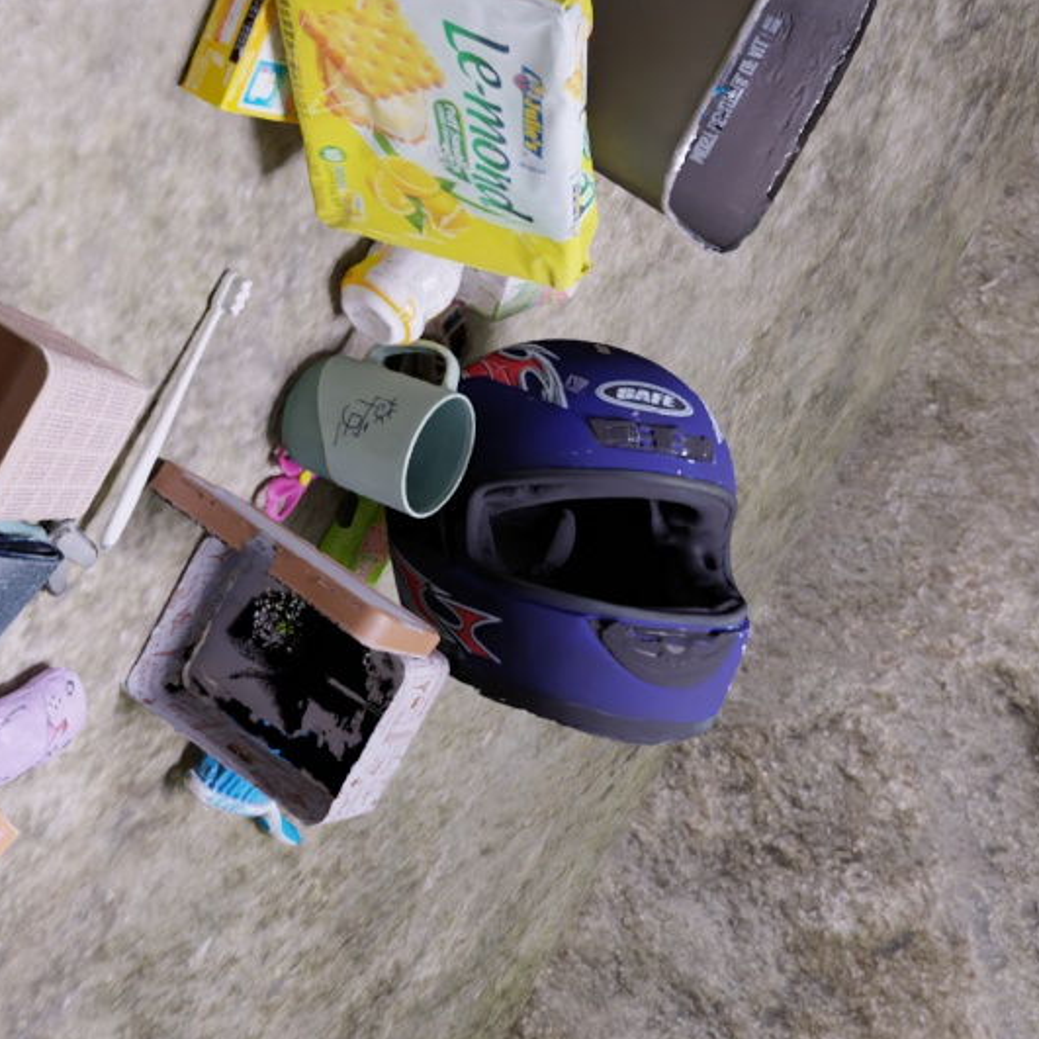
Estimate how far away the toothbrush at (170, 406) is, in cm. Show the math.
Opposite edges: (242, 273), (96, 547)
Physical size parallel to the image plane: about 18.1 cm
Size in the image = sqrt((242 - 96)^2 + (547 - 273)^2) = 310 px
Focal length: about 1800 px
Distance = focal length * physical size / size in the image = 1800 * 18.1 / 310 = 105.1 cm
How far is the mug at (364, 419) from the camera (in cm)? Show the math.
Opposite edges: (277, 427), (476, 427)
Physical size parallel to the image plane: about 13.1 cm
Size in the image = 476 - 277 = 199 px
Distance = focal length * physical size / size in the image = 1800 * 13.1 / 199 = 118.5 cm
